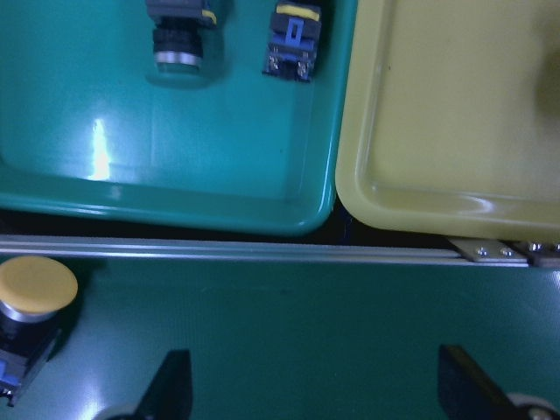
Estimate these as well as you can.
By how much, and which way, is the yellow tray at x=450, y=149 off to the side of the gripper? Right 10.4 cm.
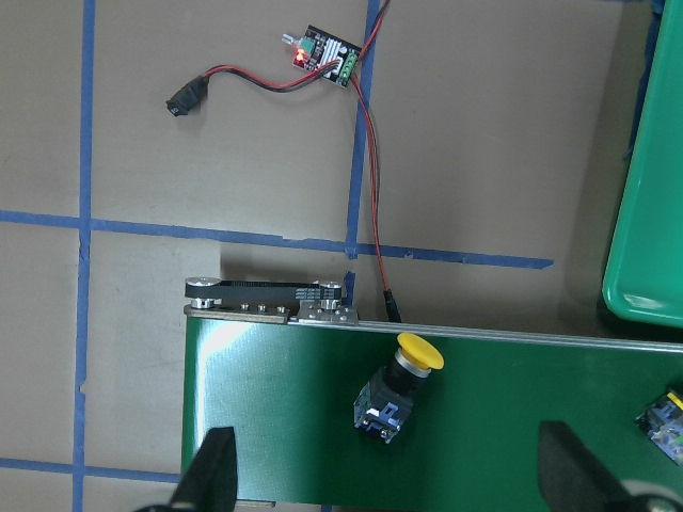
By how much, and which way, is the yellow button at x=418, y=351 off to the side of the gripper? Right 3.9 cm.
